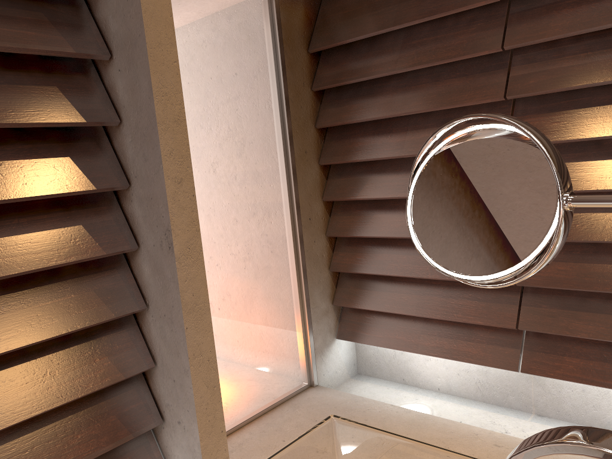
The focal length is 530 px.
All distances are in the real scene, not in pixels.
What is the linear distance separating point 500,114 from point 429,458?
0.41 meters

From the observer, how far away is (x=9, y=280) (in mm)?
1430

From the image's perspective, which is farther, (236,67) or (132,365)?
(236,67)

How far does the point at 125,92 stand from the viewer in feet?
5.06

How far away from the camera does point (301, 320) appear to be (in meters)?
2.72

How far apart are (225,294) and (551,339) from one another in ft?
4.57

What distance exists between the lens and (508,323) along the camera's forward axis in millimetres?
2240

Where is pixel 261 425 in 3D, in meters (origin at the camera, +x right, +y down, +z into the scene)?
(-0.20, 0.89, 2.41)

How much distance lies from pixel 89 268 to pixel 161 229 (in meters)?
0.26

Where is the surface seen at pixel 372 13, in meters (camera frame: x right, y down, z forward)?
(0.31, -1.01, 2.48)

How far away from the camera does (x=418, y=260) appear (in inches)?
98.8

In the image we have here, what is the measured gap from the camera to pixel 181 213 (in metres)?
1.53

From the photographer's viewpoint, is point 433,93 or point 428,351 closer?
point 433,93

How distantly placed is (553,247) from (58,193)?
130 centimetres

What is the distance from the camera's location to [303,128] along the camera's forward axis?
8.80 feet

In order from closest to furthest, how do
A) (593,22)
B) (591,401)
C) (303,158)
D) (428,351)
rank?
(593,22) < (591,401) < (428,351) < (303,158)

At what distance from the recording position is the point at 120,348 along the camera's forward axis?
5.33ft

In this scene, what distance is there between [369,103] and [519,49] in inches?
27.8

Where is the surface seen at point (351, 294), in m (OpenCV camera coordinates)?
(0.24, 0.35, 2.80)

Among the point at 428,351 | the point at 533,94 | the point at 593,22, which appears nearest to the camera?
the point at 593,22

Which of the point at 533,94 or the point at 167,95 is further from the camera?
the point at 533,94

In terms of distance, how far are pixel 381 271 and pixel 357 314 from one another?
1.15ft

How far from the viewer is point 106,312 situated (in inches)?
61.1
